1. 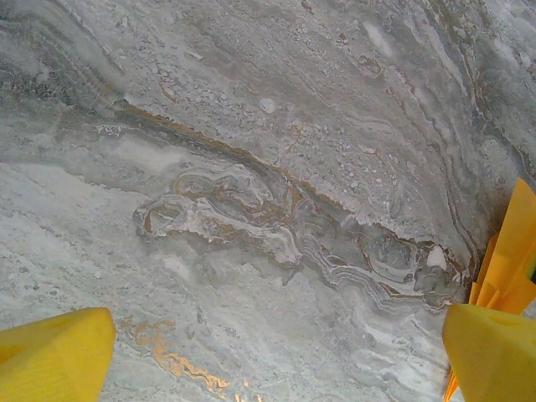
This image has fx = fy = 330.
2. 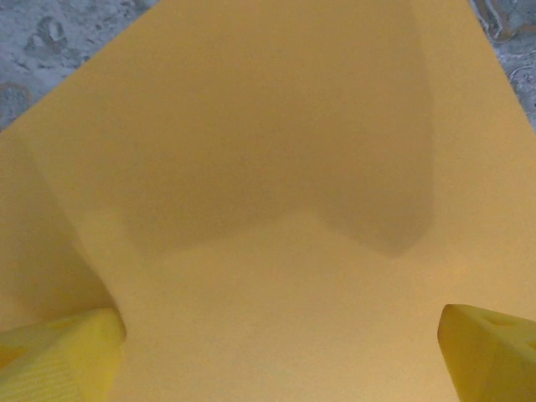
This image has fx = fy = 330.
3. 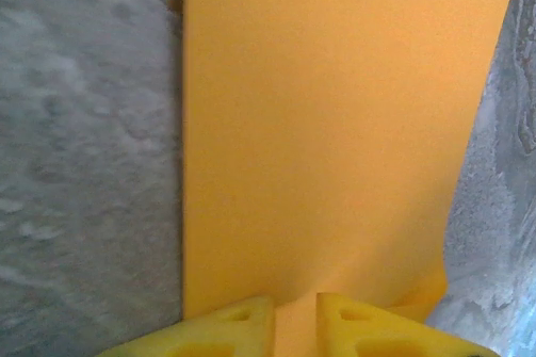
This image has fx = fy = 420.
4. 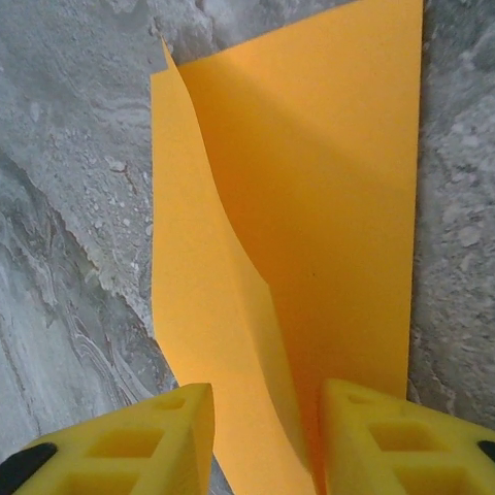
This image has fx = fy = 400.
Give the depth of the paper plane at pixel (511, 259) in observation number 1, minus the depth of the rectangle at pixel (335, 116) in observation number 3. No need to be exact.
18 cm.
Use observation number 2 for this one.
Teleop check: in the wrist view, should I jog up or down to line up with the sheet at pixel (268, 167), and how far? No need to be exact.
Up by 4 cm.
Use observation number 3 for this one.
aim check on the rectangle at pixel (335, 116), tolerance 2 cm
No.
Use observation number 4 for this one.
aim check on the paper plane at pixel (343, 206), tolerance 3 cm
No.
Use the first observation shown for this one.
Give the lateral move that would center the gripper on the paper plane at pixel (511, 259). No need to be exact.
Right by 19 cm.
